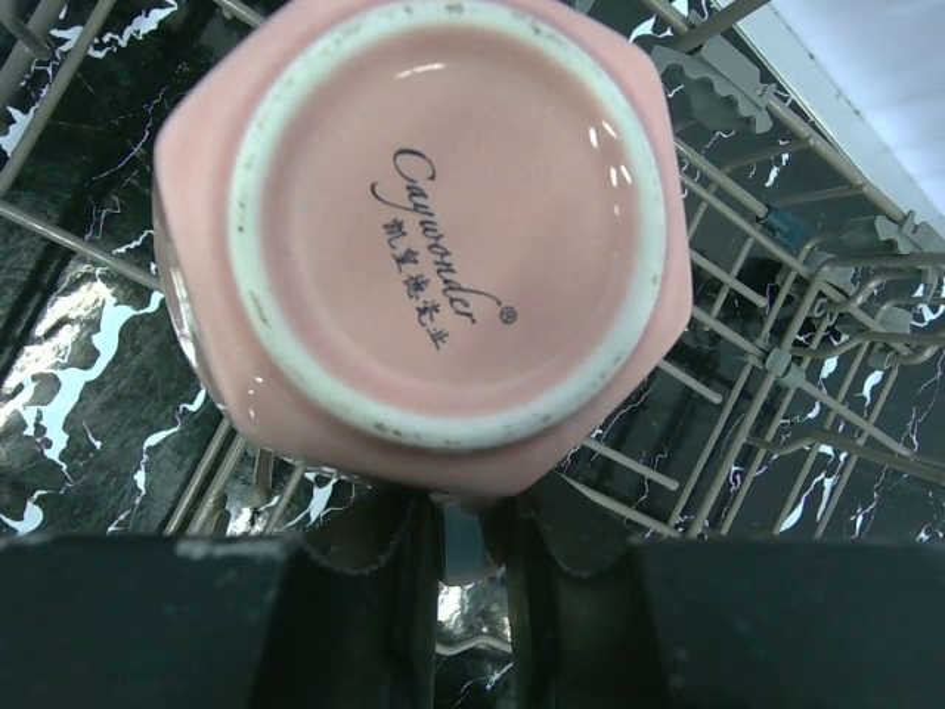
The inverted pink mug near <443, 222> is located 7 centimeters from the end effector's fingertips.
